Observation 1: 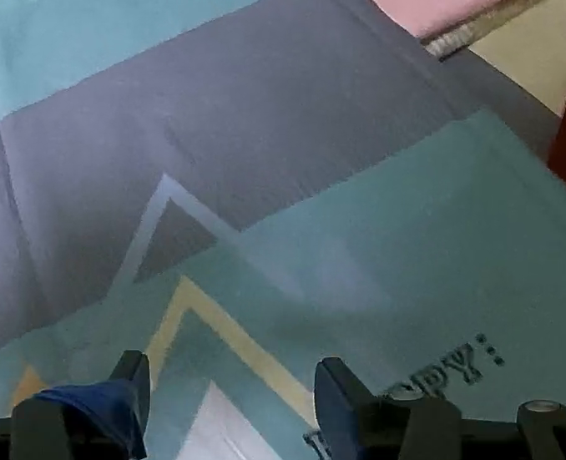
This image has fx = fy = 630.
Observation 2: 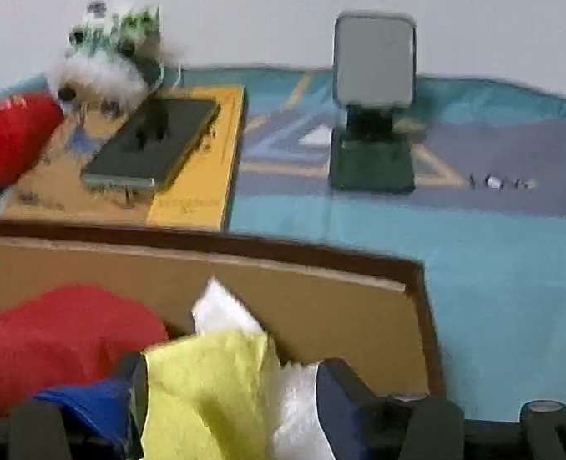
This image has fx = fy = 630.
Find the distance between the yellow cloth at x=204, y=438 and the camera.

19.0 cm

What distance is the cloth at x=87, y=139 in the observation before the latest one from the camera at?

33.6 cm

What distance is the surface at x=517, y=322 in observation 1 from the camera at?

24.2 cm

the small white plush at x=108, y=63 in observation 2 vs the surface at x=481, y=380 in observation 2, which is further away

The small white plush at x=108, y=63 in observation 2

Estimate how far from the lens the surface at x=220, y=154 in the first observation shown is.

31.5 cm

